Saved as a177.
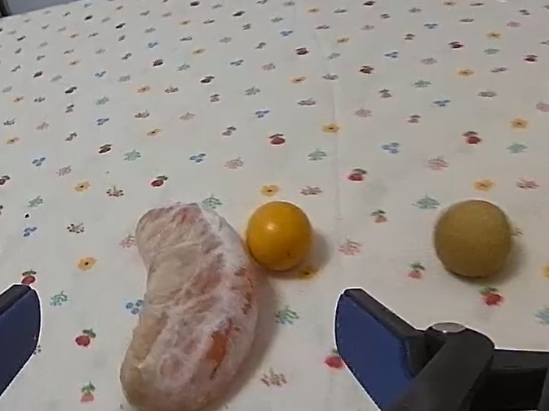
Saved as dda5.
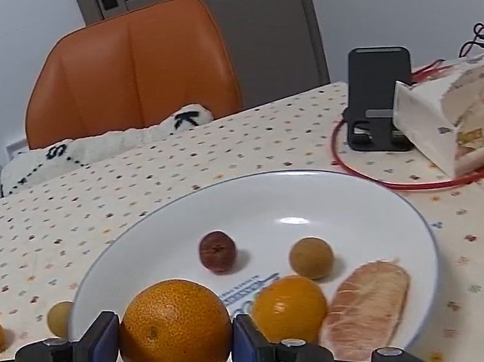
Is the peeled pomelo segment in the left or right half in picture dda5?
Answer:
Right
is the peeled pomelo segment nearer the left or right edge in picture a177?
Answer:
Left
